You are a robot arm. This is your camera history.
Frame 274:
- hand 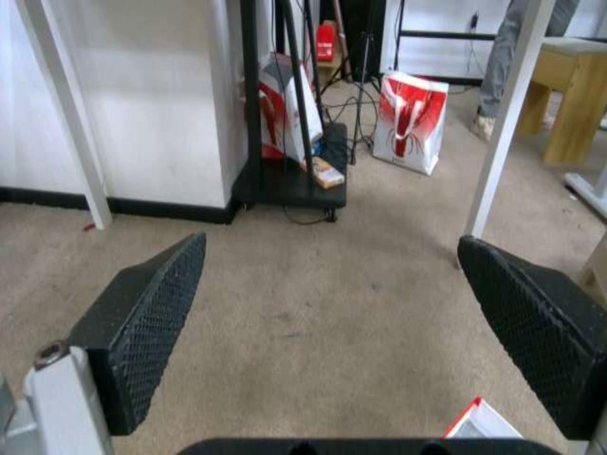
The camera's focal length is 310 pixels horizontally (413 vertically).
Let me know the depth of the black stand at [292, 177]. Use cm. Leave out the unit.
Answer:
118.0
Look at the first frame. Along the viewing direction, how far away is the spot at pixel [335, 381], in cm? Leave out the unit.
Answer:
67.1
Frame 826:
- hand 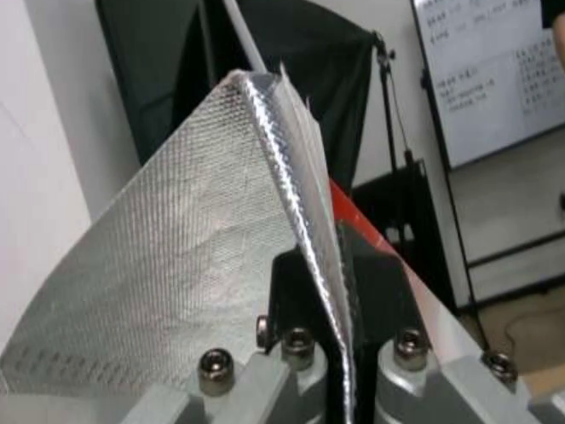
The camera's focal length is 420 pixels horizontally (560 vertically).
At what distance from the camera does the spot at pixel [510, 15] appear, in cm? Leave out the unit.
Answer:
213.8
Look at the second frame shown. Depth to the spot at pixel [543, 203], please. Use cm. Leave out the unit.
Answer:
244.1
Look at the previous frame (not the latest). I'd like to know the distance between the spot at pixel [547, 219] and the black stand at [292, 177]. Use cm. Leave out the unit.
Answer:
99.7
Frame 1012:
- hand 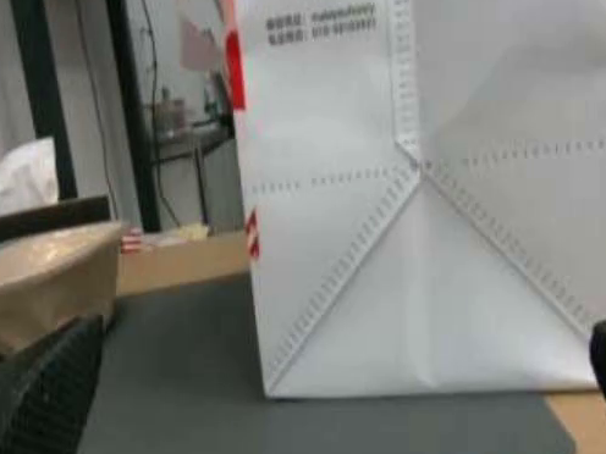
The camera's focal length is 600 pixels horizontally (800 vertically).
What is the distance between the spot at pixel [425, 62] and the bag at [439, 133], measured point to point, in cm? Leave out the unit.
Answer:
2.6
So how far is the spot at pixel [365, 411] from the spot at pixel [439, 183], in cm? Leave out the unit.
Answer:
9.6
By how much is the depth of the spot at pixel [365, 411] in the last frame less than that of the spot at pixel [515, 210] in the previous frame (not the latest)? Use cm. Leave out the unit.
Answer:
218.2
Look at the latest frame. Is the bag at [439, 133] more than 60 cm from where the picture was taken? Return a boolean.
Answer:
false
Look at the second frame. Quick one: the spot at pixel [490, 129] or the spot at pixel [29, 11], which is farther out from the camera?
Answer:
spot at pixel [490, 129]
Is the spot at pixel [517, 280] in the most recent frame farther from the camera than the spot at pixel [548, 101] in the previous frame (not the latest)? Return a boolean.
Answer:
false
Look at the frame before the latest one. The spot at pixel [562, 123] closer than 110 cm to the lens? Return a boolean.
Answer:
false
